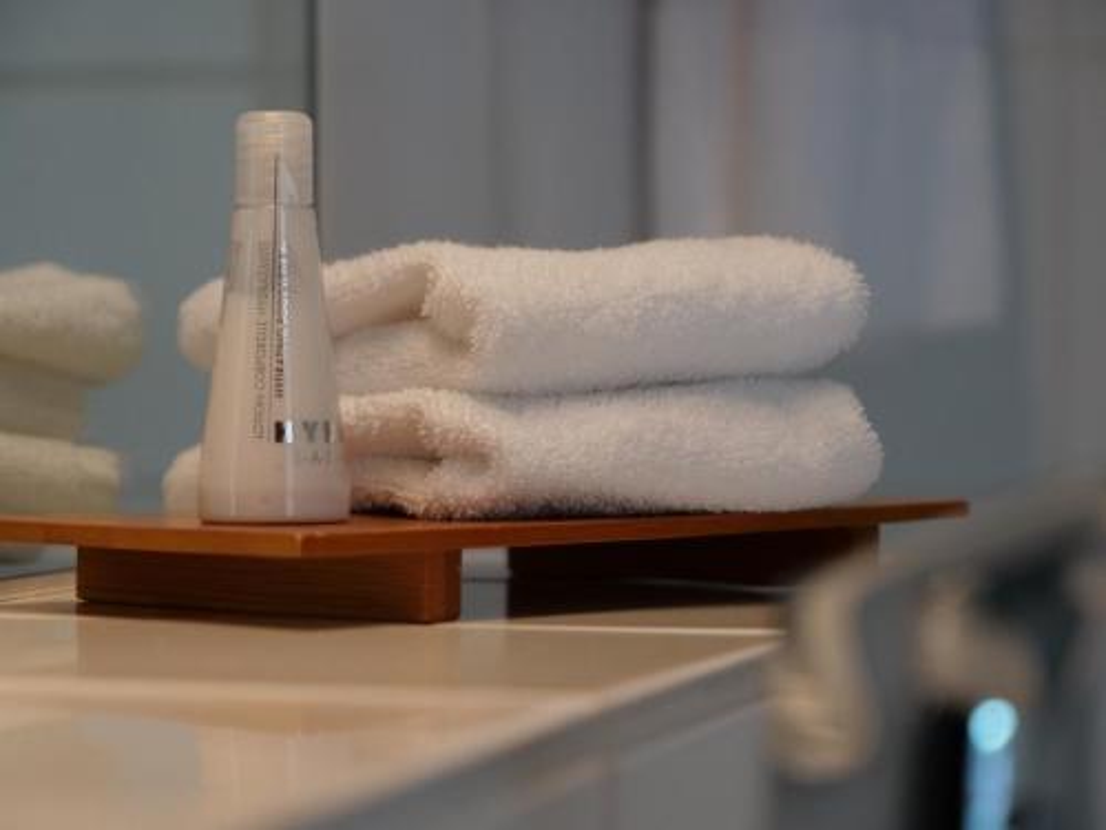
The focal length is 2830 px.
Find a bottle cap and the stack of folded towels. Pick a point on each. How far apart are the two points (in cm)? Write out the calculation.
Bottle cap: pixel (273, 158), depth ≈ 75.5 cm
Stack of folded towels: pixel (589, 377), depth ≈ 77.5 cm
Difference across the image ≈ 10.3 cm
Depth difference = 77.5 - 75.5 = 2.0 cm
Straight-line distance = √(difference across the image² + depth difference²) = √(10.3² + 2.0²) = 10.5 cm
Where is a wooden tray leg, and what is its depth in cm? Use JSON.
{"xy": [277, 583], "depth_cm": 75.8}
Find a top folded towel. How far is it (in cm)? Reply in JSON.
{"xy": [571, 317], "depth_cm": 76.1}
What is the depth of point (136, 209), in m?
0.943
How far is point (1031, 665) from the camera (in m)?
0.595
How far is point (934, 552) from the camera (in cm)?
58.4
